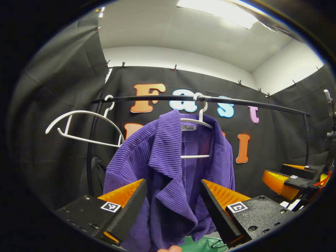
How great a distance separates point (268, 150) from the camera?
0.786m

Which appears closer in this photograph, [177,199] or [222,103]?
[177,199]

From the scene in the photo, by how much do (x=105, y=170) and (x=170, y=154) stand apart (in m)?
0.748

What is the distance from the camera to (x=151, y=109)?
79.4 centimetres

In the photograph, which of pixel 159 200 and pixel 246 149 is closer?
pixel 159 200

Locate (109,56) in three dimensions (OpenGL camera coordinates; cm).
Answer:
(-110.0, 144.9, -145.8)

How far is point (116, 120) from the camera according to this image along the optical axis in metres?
0.781

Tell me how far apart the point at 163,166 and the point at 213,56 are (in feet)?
8.326

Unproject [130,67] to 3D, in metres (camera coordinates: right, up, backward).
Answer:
(-0.384, 0.662, -0.932)

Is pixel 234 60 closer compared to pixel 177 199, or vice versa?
pixel 177 199

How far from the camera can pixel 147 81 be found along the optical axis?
88.5 cm

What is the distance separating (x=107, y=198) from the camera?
76mm

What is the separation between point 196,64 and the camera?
1692 mm

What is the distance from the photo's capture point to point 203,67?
5.584 ft

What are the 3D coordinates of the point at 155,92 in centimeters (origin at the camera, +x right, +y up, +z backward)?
(-10.1, 29.8, -85.0)

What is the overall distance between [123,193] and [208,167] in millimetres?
248

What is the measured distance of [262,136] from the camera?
83.0 centimetres

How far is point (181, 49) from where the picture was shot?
1736 millimetres

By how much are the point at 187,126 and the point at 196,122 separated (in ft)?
0.084

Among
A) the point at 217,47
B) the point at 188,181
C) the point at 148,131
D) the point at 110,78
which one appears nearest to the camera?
the point at 148,131

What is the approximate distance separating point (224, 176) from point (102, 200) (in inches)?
11.29

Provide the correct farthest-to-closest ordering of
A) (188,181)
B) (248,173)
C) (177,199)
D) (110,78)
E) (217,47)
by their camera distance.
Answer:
(217,47) > (110,78) > (248,173) > (188,181) > (177,199)

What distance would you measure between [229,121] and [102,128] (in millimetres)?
1024
